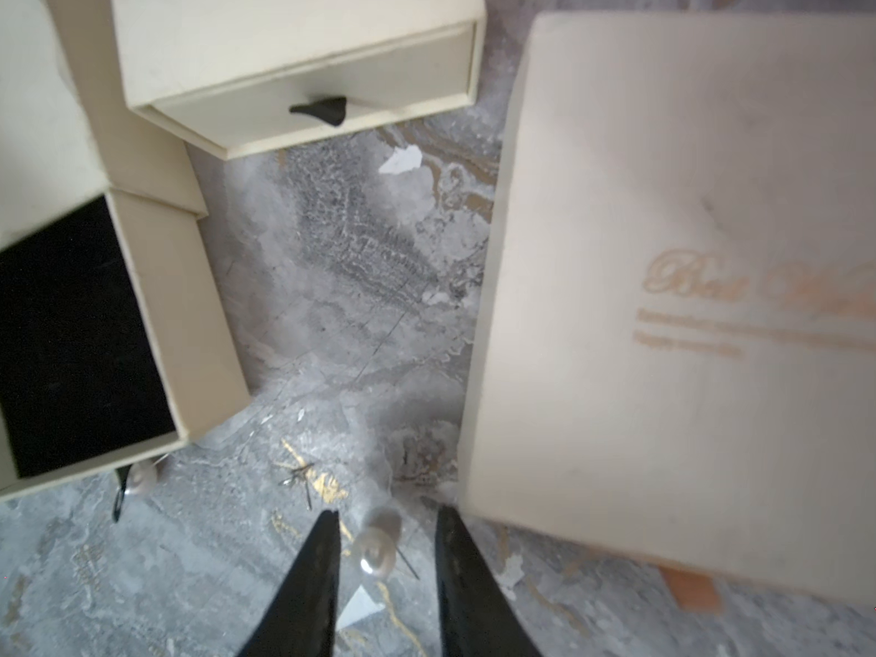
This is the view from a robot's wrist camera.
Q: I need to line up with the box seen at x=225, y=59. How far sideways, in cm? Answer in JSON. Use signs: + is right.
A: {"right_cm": -3.6}
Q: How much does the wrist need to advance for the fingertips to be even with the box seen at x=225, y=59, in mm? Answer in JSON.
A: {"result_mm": 31}
